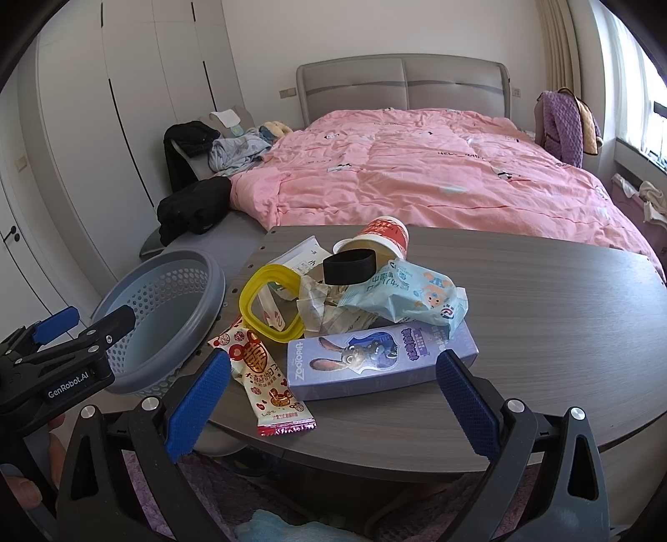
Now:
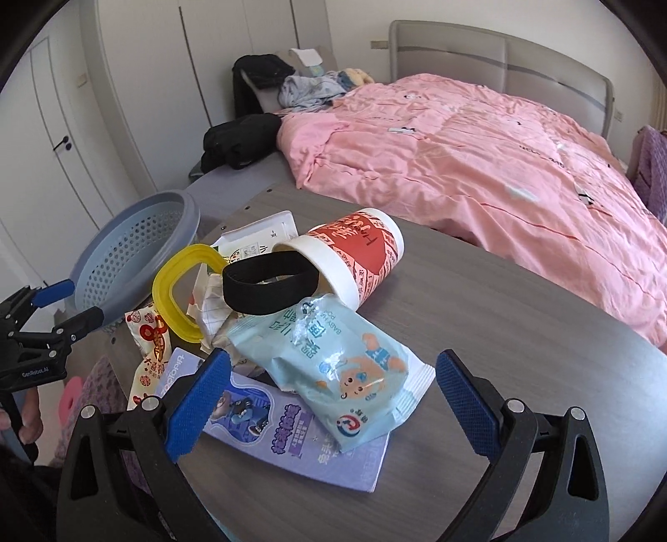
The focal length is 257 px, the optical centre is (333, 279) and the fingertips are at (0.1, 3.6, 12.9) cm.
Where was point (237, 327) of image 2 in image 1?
[345, 299]
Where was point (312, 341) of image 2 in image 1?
[403, 281]
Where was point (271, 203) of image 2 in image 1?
[281, 240]
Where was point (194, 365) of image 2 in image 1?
[315, 344]
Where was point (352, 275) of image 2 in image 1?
[398, 248]
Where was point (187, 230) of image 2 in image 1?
[219, 273]
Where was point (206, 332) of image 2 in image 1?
[316, 316]
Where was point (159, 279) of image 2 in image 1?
[243, 300]
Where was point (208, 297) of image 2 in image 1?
[310, 289]
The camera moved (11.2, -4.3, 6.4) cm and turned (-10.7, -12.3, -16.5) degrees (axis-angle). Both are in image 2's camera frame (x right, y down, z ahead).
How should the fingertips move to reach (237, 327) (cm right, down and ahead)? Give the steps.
Match in image 1: (345, 299)
Lens distortion: small
Without the rotation = (345, 299) rotated by (10.7, 12.3, 16.5) degrees = (402, 262)
Parallax in x = 402 - 237 = 165 px
Pixels from centre = 402 - 333 = 69 px
Depth = (focal length * move right - pixels from centre * move ahead) / parallax = (257 * 11.2 - 69 * 6.4) / 165 = (2878.4 - 441.6) / 165 = 2436.8 / 165 = 14.8 cm
Right of the camera ~ -5.9 cm
Down from the camera ~ 3.0 cm
From the fingertips = (right, down, depth) - fingertips = (-5.9, 3.0, 14.8) - (0.1, 3.6, 12.9) = (-6.0, -0.6, 1.9) cm
If I closed now, would that point be between the fingertips? no
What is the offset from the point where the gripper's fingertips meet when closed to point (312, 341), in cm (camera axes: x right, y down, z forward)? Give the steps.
Match in image 1: (403, 281)
Lens distortion: small
Without the rotation = (403, 281) rotated by (10.7, 12.3, 16.5) degrees = (471, 261)
Parallax in x = 471 - 312 = 159 px
Pixels from centre = 471 - 333 = 138 px
Depth = (focal length * move right - pixels from centre * move ahead) / parallax = (257 * 11.2 - 138 * 6.4) / 159 = (2878.4 - 883.2) / 159 = 1995.2 / 159 = 12.5 cm
Right of the camera = (x - centre x) * depth / focal length = (312 - 333) * 12.5 / 257 = -1.0 cm
Down from the camera = (y - centre y) * depth / focal length = (341 - 279) * 12.5 / 257 = 3.0 cm
From the fingertips = (right, down, depth) - fingertips = (-1.0, 3.0, 12.5) - (0.1, 3.6, 12.9) = (-1.1, -0.6, -0.4) cm
If I closed now, would that point be between the fingertips? yes
